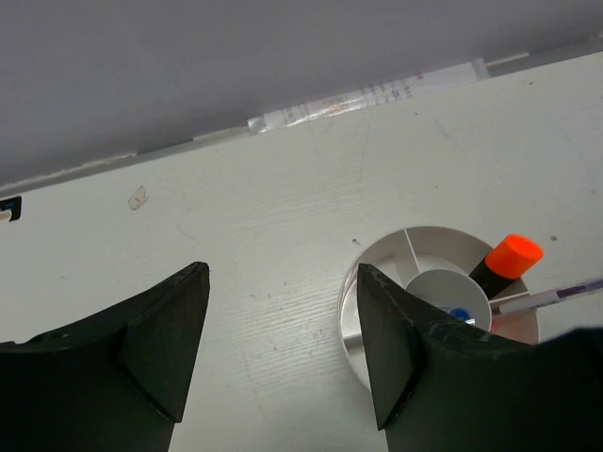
Of the point at (x=321, y=151) and the point at (x=48, y=434), which one is farther from the camera?
a. the point at (x=48, y=434)
b. the point at (x=321, y=151)
Answer:
b
Which is closer to where the photo was taken from, the point at (x=329, y=421) or the point at (x=390, y=185)?
a. the point at (x=390, y=185)
b. the point at (x=329, y=421)
Answer:
b
Guess how far the point at (x=206, y=216) is from the lens.
a. 23 cm
b. 43 cm
Answer:
b
How distant is the point at (x=48, y=434) from the point at (x=321, y=151)?
a. 42 cm
b. 87 cm
Answer:
a
Looking at this photo, what's the depth of the point at (x=98, y=395)?
a. 11 cm
b. 7 cm
Answer:
b
How far apart, point to point, are the point at (x=98, y=395) and the point at (x=390, y=185)?
a. 22 cm
b. 39 cm
c. 13 cm
d. 7 cm
Answer:
b
